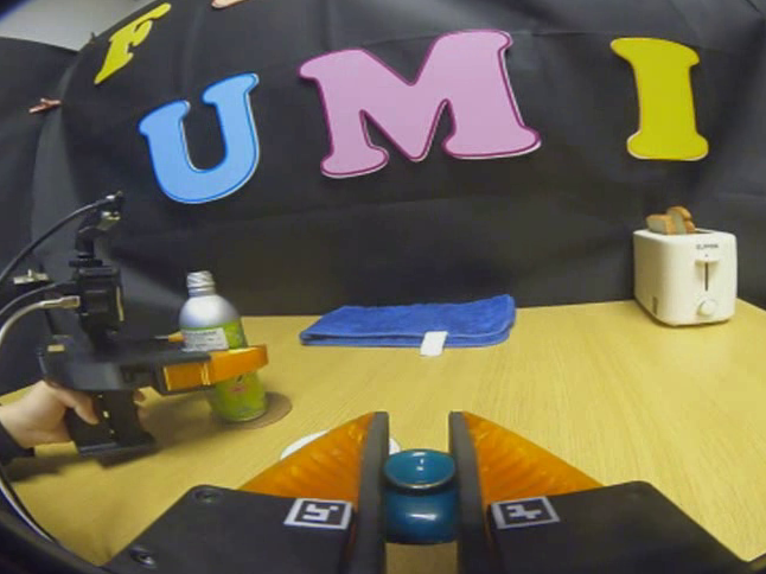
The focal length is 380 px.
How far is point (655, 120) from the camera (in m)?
0.491
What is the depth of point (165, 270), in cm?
80.1
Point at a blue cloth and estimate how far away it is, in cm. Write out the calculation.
Location: (476, 323)
Opposite edges: (301, 334), (514, 319)
Apparent size = √((514 − 301)² + (334 − 319)²) = 214 px
Physical size ≈ 37.2 cm
Distance = focal length × physical size ÷ apparent size = 380 × 37.2 ÷ 214 = 66.1 cm
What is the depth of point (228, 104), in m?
0.661
